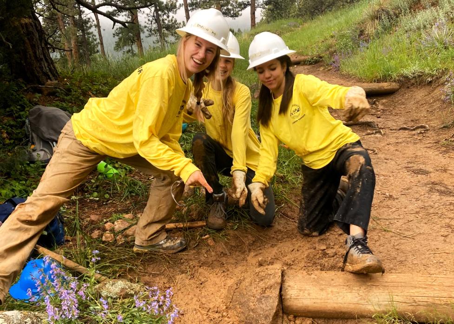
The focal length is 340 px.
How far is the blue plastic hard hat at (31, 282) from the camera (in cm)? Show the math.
Edge pixels: (50, 258), (21, 300)
Physical size ~ 30.6 cm
Size in the image = sqrt((50 - 21)**2 + (300 - 258)**2) = 51 px
Distance from the camera = focal length * physical size / size in the image = 340 * 30.6 / 51 = 204.0 cm
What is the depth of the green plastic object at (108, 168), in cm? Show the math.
Edge pixels: (99, 162), (118, 174)
Physical size ~ 23.3 cm
Size in the image = sqrt((118 - 99)**2 + (174 - 162)**2) = 22 px
Distance from the camera = focal length * physical size / size in the image = 340 * 23.3 / 22 = 360.1 cm
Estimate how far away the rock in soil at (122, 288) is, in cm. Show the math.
Edge pixels: (94, 288), (144, 288)
Physical size ~ 28.9 cm
Size in the image = 144 - 94 = 50 px
Distance from the camera = focal length * physical size / size in the image = 340 * 28.9 / 50 = 196.5 cm
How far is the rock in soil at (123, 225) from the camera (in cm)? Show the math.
Edge pixels: (113, 224), (131, 224)
Physical size ~ 15.0 cm
Size in the image = 131 - 113 = 18 px
Distance from the camera = focal length * physical size / size in the image = 340 * 15.0 / 18 = 283.3 cm
